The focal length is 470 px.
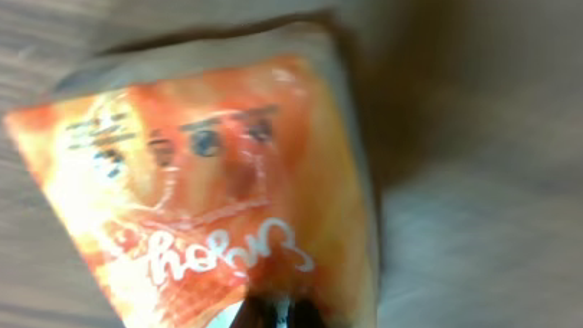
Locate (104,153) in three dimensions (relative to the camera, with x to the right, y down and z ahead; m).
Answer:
(-0.034, -0.002, 0.086)

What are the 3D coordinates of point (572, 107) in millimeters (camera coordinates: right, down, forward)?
(49, -10, 82)

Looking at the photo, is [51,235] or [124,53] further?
[51,235]

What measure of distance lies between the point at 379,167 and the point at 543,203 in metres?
0.033

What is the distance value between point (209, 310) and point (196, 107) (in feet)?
0.134

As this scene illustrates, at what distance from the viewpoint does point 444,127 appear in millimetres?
88

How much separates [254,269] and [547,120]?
0.197 feet

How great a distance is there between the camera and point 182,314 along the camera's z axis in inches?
3.75

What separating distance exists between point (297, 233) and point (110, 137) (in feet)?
0.125

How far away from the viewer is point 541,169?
8.9 cm

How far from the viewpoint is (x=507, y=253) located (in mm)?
101

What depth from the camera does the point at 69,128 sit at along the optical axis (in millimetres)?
87

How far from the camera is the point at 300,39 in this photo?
82mm

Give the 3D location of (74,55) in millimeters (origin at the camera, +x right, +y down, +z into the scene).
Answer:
(-45, -23, 95)

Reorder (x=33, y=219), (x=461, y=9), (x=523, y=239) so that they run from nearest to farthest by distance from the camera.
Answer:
(x=461, y=9) → (x=523, y=239) → (x=33, y=219)

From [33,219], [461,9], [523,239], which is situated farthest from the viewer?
[33,219]

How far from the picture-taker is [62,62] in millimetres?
97

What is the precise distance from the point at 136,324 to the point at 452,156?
0.243 feet

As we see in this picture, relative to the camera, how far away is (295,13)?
8.2 cm

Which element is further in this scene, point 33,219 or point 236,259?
point 33,219

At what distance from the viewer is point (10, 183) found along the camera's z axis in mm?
119

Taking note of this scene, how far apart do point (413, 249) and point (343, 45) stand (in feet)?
0.162
